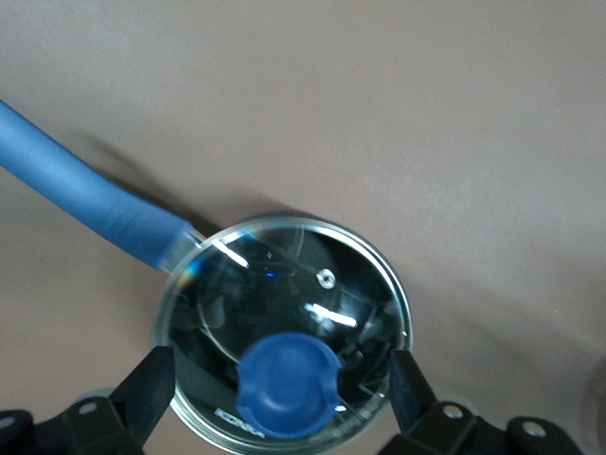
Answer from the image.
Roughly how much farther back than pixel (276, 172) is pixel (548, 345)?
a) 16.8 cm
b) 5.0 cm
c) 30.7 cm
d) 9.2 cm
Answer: b
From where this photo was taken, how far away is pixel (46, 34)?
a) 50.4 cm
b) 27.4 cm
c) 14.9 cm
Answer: b
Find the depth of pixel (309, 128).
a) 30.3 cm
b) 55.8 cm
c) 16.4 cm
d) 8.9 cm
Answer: a
